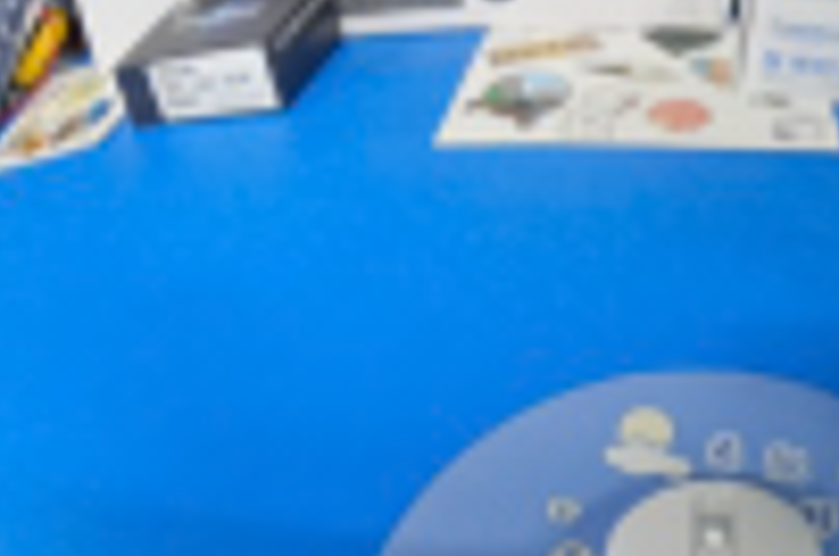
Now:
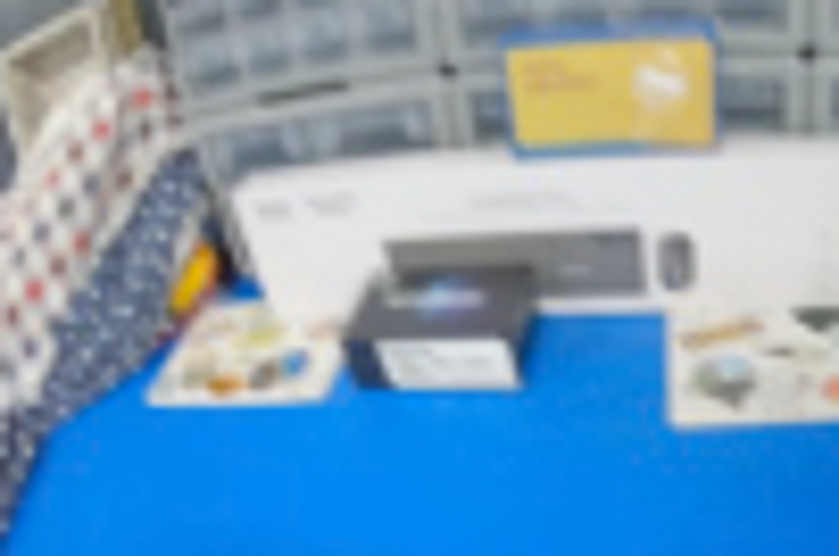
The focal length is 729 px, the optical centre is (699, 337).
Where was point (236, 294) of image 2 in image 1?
[79, 61]
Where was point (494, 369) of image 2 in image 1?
[253, 83]
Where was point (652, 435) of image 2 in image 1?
[408, 158]
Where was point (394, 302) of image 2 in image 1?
[179, 26]
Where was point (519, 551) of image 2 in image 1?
[204, 294]
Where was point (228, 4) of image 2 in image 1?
out of view
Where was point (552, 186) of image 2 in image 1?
out of view
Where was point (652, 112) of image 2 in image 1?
out of view
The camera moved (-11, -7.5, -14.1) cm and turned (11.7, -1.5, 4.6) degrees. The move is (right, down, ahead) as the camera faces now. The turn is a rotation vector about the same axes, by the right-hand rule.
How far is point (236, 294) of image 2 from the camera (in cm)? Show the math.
Same point in image 1: (79, 61)
Lens distortion: too large to triangulate
Estimated depth ≈ 64.9 cm
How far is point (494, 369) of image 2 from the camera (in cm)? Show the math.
Same point in image 1: (253, 83)
Lens distortion: too large to triangulate
Estimated depth ≈ 52.0 cm
